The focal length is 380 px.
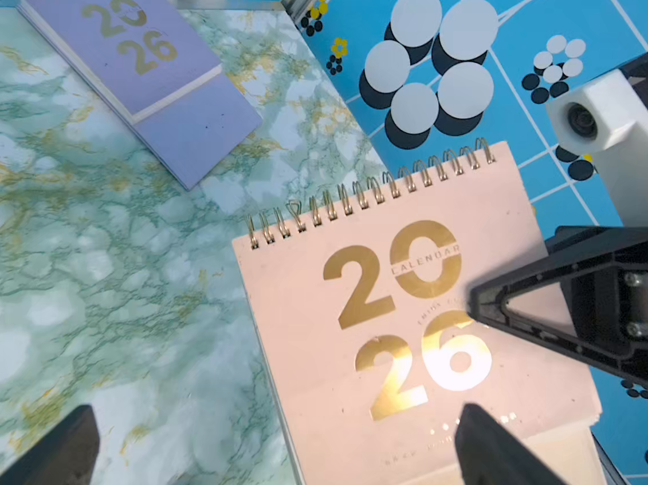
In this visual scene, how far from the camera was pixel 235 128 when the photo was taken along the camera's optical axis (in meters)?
0.41

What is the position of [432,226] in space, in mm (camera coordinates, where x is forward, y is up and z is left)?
(206, 9, -53)

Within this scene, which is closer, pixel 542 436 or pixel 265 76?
pixel 542 436

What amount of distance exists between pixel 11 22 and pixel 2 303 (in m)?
0.22

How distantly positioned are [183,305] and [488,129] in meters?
0.52

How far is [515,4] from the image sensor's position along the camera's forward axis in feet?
1.76

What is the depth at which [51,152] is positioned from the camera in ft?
0.88

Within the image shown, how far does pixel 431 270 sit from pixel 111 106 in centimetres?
29.3

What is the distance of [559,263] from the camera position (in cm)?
20.1

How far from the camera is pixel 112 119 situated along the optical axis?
1.027 feet

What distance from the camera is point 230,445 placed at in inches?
11.59

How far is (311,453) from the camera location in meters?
0.21

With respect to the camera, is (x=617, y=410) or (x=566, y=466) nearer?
(x=566, y=466)

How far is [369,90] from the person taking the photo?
0.67 metres

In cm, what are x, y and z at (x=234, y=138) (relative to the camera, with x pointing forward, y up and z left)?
(40.8, 10.9, 9.9)

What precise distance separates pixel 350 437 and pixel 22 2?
1.297 ft

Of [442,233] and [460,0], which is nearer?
[442,233]

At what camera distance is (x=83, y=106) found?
0.978 ft

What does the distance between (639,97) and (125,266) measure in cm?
32.2

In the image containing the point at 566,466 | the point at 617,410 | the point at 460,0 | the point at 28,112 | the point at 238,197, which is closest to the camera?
the point at 566,466

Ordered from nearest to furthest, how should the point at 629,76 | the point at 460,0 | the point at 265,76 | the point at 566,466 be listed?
the point at 629,76, the point at 566,466, the point at 265,76, the point at 460,0

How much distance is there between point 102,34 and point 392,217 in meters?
0.32

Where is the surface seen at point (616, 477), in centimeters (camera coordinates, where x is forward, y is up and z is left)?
(71.1, -34.2, -44.9)
